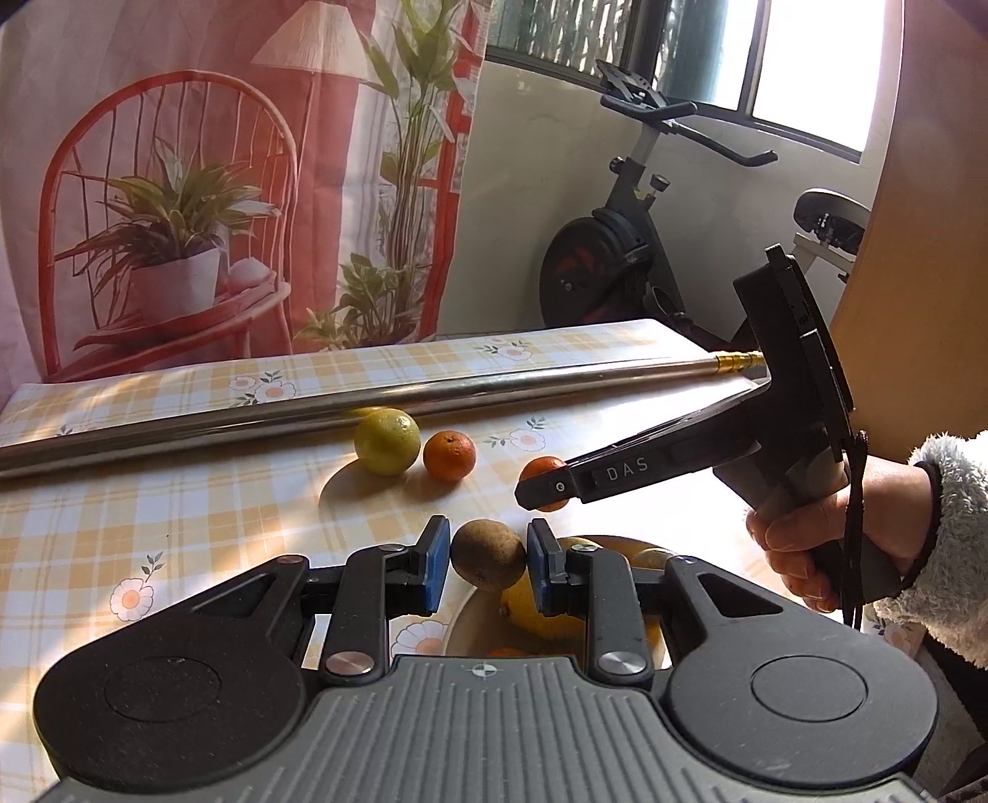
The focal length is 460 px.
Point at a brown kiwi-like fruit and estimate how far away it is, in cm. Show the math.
Location: (485, 550)
Endpoints: (464, 578), (512, 530)
Size in the image = √((512 − 464)² + (578 − 530)²) = 68 px
Actual size ≈ 2.1 cm
Depth = focal length × actual size / size in the image = 460 × 2.1 / 68 = 14.2 cm
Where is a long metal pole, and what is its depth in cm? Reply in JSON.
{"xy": [310, 414], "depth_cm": 33.5}
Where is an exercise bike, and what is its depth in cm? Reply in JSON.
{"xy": [605, 266], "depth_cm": 127.9}
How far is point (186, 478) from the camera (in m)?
0.280
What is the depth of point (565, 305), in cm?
145.8
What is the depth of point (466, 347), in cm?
52.1
